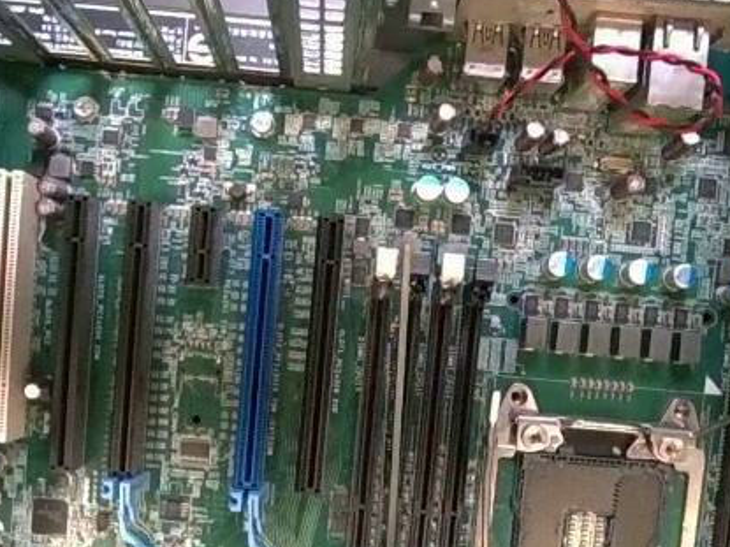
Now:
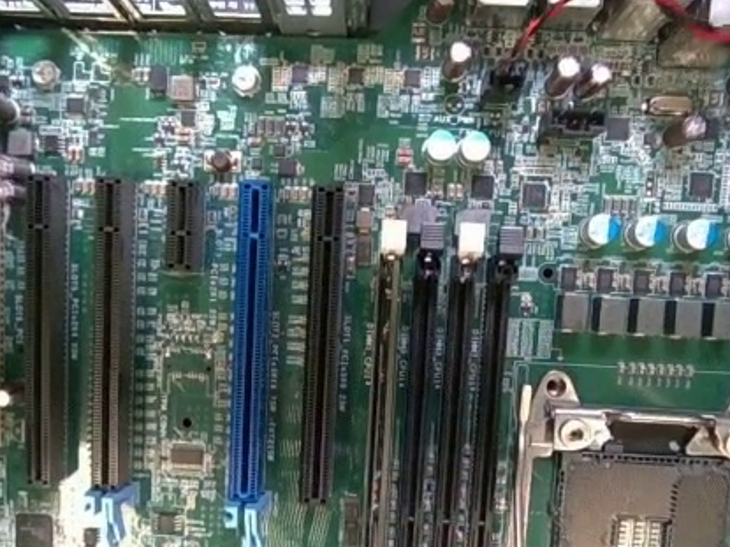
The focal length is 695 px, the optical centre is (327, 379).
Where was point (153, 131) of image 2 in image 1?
[179, 162]
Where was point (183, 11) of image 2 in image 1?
[212, 62]
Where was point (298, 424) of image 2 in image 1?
[296, 423]
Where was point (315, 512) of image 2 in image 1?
[308, 502]
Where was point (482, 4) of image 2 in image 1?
[466, 74]
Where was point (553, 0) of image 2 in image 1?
[524, 75]
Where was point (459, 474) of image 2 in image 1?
[435, 470]
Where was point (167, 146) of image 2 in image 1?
[191, 176]
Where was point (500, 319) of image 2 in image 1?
[473, 337]
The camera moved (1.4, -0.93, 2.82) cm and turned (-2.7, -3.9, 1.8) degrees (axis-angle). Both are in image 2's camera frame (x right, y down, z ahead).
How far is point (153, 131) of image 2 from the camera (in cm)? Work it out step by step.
Same point in image 1: (179, 162)
Lens distortion: small
Without the rotation = (179, 162) rotated by (2.7, 3.9, -1.8) degrees = (219, 133)
Parallax in x = 219 - 153 = 66 px
Pixels from centre = 219 - 327 = -108 px
Depth = (focal length · move right - pixels from centre · move ahead) / parallax = (695 · 1.4 - (-108) · 2.82) / 66 = (973 - (-304.56)) / 66 = 1277.56 / 66 = 19.4 cm
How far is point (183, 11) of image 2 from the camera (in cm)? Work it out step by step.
Same point in image 1: (212, 62)
Lens distortion: small
Without the rotation = (212, 62) rotated by (2.7, 3.9, -1.8) degrees = (248, 28)
Parallax in x = 248 - 183 = 65 px
Pixels from centre = 248 - 327 = -79 px
Depth = (focal length · move right - pixels from centre · move ahead) / parallax = (695 · 1.4 - (-79) · 2.82) / 65 = (973 - (-222.78)) / 65 = 1195.78 / 65 = 18.4 cm
